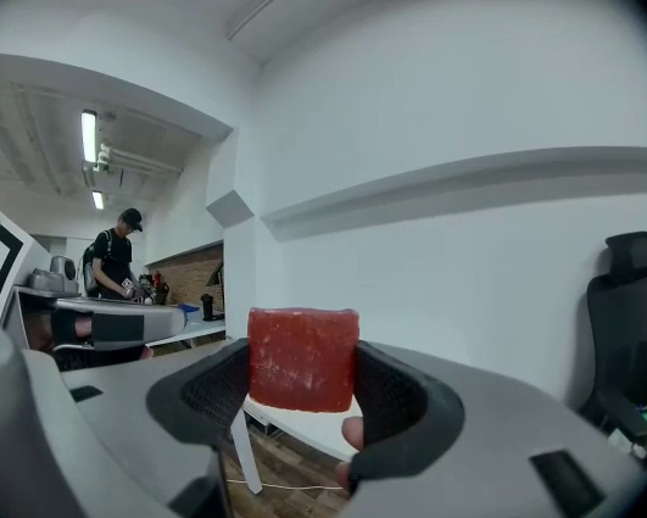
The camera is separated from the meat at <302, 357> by nine centimetres.
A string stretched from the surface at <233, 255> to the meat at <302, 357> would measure one hundred twenty-six centimetres.
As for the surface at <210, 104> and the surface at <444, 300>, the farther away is the surface at <210, 104>.
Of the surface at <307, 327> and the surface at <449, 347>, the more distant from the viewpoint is the surface at <449, 347>.
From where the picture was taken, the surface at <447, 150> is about fifty-six centimetres away.
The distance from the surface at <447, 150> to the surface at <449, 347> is seventy-eight centimetres.
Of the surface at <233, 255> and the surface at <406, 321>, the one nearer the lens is the surface at <406, 321>.
